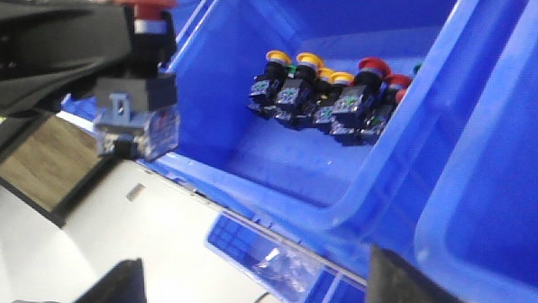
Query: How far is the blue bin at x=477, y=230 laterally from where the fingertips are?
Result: 12.0 cm to the right.
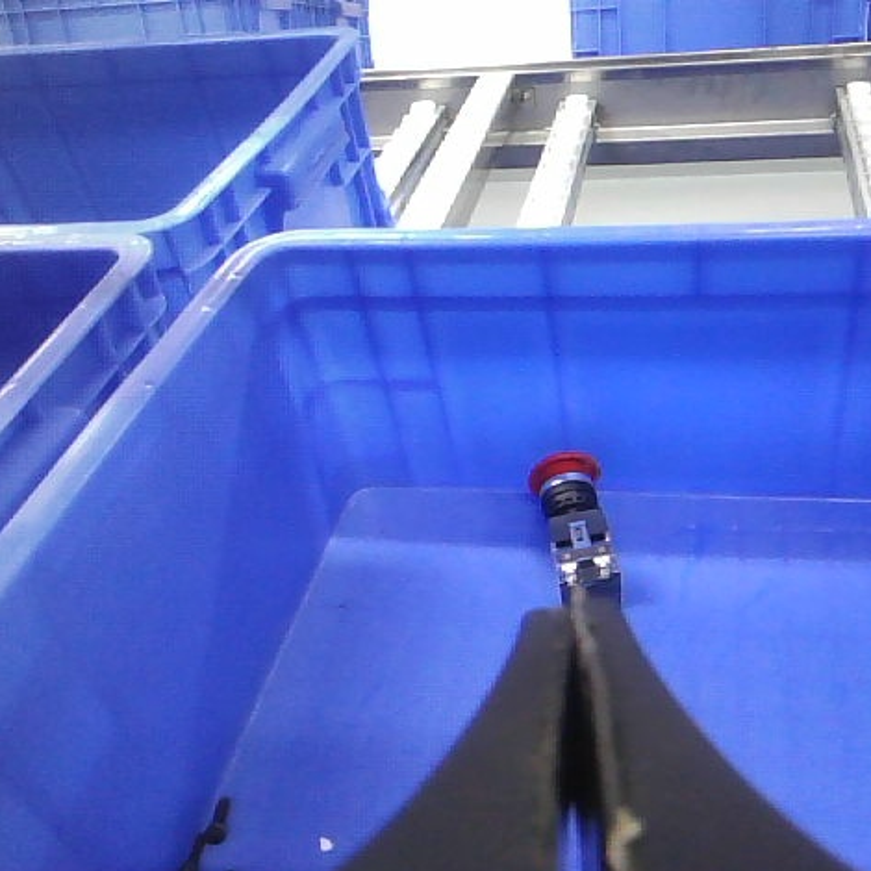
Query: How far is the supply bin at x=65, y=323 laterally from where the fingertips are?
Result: 21.4 cm to the left.
